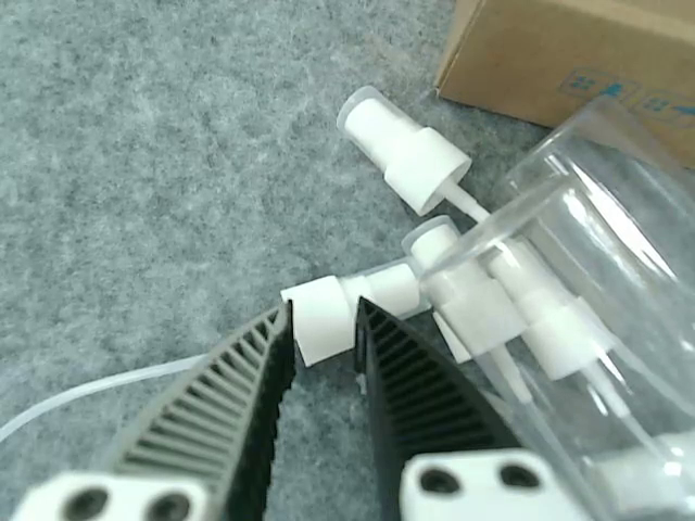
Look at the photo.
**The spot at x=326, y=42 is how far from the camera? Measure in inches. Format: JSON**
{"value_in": 7.2}

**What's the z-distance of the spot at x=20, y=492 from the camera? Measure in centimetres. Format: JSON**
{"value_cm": 15.2}

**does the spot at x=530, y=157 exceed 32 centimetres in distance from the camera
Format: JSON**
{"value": false}

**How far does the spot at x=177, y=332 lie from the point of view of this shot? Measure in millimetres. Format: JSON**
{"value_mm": 161}

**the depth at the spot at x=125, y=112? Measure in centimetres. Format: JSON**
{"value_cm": 17.9}

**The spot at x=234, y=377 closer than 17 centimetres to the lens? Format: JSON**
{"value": true}

